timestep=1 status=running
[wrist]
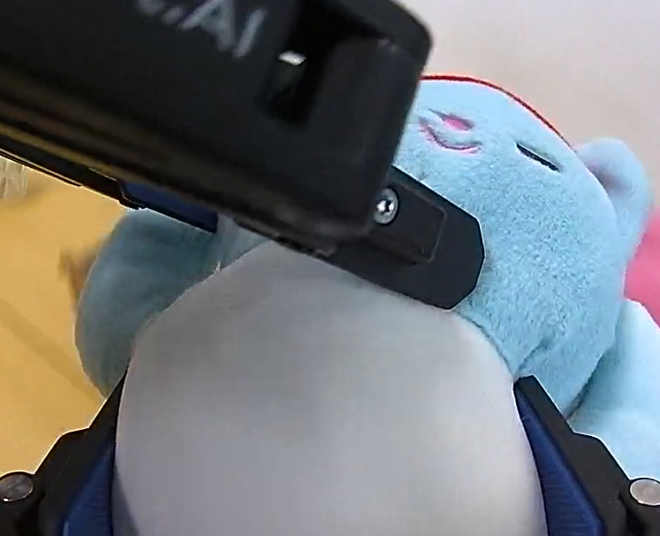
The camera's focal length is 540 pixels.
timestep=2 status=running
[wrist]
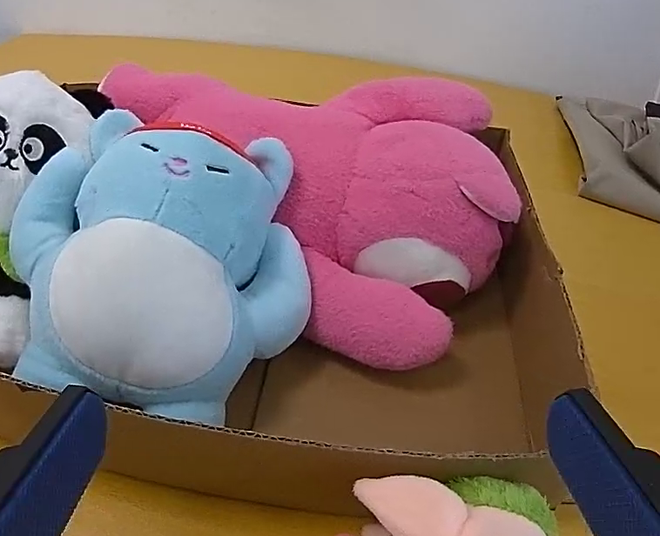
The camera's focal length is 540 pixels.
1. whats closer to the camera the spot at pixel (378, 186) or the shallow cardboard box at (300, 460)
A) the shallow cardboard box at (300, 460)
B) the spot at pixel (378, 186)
A)
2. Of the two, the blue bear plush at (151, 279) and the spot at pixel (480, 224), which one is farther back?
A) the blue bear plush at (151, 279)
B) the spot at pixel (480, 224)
B)
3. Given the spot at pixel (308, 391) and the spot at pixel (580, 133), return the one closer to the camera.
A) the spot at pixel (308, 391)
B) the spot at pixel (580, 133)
A)
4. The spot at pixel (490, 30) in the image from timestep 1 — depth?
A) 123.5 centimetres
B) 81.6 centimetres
B)
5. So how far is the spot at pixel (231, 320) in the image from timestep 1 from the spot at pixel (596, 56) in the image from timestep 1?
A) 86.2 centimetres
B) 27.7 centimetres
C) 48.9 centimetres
A)
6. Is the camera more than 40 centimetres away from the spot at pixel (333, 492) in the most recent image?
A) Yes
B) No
B)
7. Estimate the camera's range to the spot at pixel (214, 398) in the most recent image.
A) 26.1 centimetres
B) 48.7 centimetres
A)
